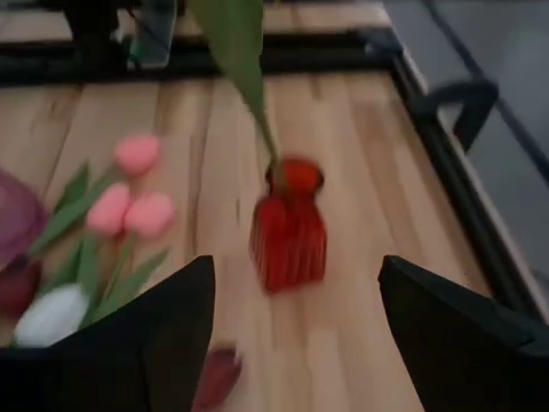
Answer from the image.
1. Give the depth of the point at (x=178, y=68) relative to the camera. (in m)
0.45 m
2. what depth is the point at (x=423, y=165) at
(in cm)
38 cm
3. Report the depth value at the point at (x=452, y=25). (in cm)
216 cm
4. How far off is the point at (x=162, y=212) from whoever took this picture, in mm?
327 mm
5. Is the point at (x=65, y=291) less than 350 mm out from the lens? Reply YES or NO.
YES
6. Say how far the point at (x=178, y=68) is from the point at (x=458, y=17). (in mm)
2334 mm
